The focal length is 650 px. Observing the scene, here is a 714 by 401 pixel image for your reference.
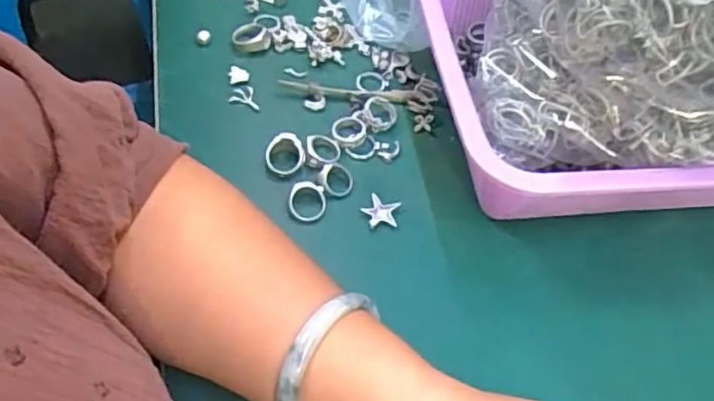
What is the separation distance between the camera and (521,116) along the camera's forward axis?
37.5 centimetres

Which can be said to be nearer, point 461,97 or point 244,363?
point 244,363

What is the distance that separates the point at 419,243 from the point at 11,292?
24.1 cm

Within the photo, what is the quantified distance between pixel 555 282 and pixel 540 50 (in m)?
0.140

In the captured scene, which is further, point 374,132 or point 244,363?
point 374,132

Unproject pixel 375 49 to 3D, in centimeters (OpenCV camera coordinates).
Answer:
(1.4, -11.4, 49.0)

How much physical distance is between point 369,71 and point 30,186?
0.274 meters

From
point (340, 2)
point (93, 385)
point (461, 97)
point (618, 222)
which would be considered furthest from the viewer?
point (340, 2)

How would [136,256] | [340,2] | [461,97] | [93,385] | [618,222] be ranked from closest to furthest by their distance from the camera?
[93,385], [136,256], [461,97], [618,222], [340,2]

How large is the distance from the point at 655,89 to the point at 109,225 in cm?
27.0

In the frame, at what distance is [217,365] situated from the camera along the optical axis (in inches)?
12.06

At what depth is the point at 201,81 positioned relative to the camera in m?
0.459

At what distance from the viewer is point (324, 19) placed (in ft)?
1.648

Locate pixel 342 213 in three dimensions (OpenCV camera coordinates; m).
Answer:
(-0.009, 0.008, 0.411)

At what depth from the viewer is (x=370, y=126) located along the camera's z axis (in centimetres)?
44.6

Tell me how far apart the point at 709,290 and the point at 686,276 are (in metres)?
0.016

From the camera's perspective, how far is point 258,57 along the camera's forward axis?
18.59 inches

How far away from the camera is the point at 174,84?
45.3cm

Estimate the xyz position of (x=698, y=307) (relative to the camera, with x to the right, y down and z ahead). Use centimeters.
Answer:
(21.4, 6.7, 39.7)

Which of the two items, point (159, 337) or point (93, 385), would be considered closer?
point (93, 385)

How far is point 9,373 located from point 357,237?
0.762ft

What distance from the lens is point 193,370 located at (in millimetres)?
312

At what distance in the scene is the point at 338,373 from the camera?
0.269m
